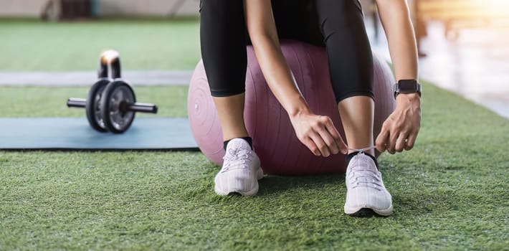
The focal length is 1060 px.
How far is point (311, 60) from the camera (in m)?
2.87
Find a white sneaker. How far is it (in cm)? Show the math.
Position in the image: (365, 188)
Opposite edges: (355, 155), (372, 214)
Size in the image = √((372 - 355)² + (214 - 155)²) = 61 px
Real size ≈ 15.0 cm
Distance = focal length × real size / size in the image = 1060 × 15.0 / 61 = 260.7 cm
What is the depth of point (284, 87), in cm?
260.7
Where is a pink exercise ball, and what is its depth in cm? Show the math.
Position in the image: (276, 117)
Opposite edges: (191, 126), (392, 95)
Size in the image = √((392 - 191)² + (126 - 95)²) = 203 px
Real size ≈ 55.0 cm
Distance = focal length × real size / size in the image = 1060 × 55.0 / 203 = 287.2 cm
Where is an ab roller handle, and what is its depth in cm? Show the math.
Position in the image: (122, 107)
Opposite edges: (67, 102), (156, 109)
Size in the image = √((156 - 67)² + (109 - 102)²) = 89 px
Real size ≈ 31.1 cm
Distance = focal length × real size / size in the image = 1060 × 31.1 / 89 = 370.4 cm
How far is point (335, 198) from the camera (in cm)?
273.9
